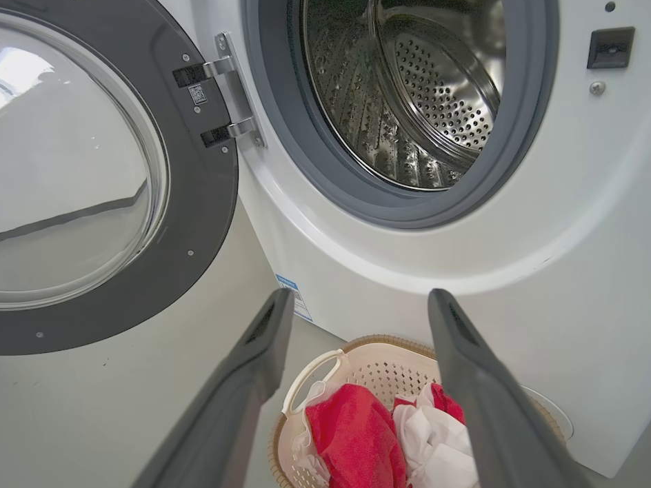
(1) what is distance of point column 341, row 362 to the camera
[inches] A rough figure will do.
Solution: It's about 19 inches away.
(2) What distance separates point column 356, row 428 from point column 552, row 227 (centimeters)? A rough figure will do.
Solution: I get 31 centimeters.
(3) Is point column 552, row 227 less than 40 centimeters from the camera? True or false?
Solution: true
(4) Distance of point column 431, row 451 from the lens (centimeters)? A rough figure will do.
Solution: Close to 39 centimeters.
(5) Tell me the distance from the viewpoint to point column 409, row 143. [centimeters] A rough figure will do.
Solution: About 69 centimeters from the camera.
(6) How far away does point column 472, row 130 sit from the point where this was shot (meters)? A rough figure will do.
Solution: About 0.62 meters from the camera.
